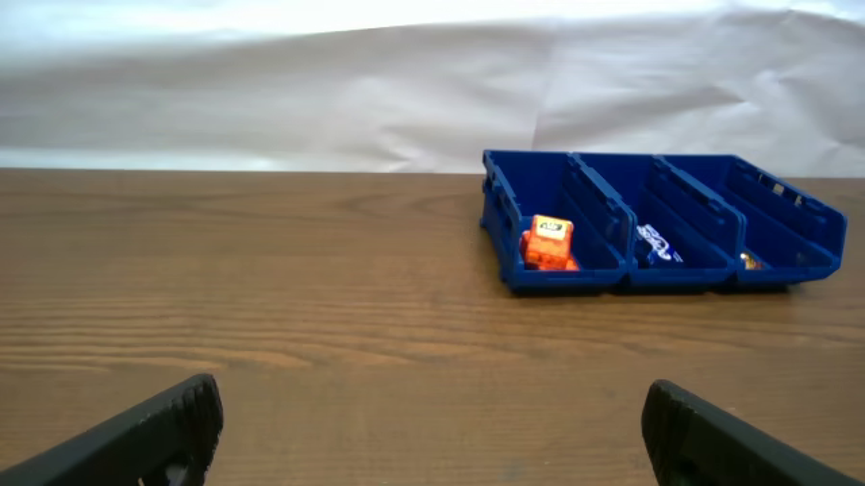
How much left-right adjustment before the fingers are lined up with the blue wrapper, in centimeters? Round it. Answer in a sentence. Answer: I need to move sideways to line up with the blue wrapper, and the move is 20 cm to the right.
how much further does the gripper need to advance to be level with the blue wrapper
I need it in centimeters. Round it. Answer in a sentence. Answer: To be level with the blue wrapper, the gripper must still advance 30 cm.
